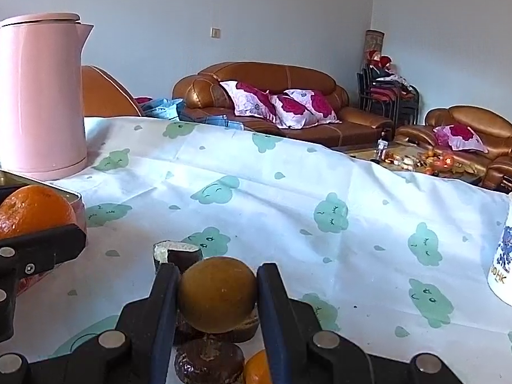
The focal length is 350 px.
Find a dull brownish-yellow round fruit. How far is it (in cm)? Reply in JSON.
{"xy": [218, 290], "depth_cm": 10.8}
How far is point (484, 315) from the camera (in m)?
0.228
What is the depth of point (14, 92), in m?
0.400
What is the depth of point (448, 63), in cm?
329.3
